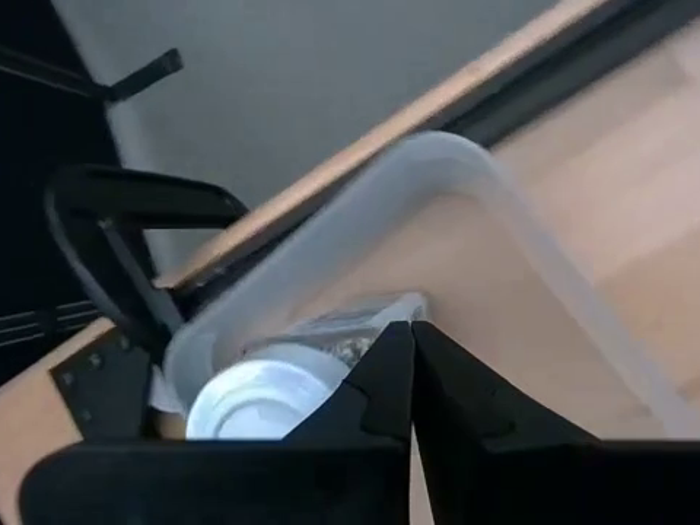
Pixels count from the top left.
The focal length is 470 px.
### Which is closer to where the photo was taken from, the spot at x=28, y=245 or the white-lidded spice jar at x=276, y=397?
The white-lidded spice jar at x=276, y=397.

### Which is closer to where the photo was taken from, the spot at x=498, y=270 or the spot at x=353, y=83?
The spot at x=498, y=270.

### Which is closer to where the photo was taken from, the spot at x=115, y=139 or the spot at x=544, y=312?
The spot at x=544, y=312.

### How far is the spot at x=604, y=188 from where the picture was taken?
17.0 cm.

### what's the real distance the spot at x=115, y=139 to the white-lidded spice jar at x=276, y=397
129.1 cm.

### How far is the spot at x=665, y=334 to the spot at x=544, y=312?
4.2 cm.

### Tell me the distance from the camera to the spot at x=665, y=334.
16.7 cm.

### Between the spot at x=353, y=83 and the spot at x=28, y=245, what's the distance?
72.7 cm.

